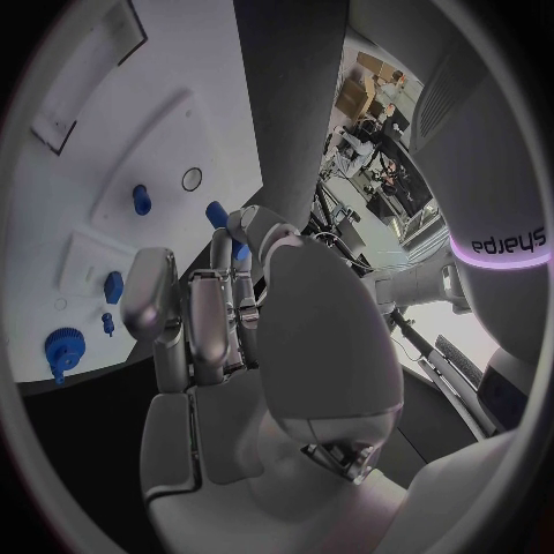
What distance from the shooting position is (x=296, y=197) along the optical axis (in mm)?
382

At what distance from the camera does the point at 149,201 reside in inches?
3.46

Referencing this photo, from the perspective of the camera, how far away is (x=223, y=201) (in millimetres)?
189

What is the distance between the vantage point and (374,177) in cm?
236.3

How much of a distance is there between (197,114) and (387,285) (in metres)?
0.503

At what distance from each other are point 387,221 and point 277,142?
381.4 cm

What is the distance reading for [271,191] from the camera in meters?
0.276

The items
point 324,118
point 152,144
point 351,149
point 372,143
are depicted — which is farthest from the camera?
point 351,149

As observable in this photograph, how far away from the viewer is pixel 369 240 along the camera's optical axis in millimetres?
3063

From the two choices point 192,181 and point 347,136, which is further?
point 347,136

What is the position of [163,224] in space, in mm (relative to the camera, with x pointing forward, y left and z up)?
(133, 115, 43)

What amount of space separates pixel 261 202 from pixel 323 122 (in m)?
0.174

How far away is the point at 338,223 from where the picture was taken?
4.980 ft

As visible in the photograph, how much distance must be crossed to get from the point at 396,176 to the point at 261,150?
3.241m

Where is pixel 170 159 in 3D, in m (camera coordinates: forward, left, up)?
(0.096, 0.085, 0.076)

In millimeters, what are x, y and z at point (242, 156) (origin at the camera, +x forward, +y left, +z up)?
(162, 37, 115)

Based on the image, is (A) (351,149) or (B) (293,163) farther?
(A) (351,149)

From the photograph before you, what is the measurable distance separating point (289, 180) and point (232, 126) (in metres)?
0.192

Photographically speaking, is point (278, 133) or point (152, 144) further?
point (278, 133)

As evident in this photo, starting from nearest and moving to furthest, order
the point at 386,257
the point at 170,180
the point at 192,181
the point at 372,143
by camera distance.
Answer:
the point at 170,180, the point at 192,181, the point at 372,143, the point at 386,257

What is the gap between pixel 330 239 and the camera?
75.0 cm

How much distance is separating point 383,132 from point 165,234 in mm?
3034

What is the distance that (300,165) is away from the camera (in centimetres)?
28.6
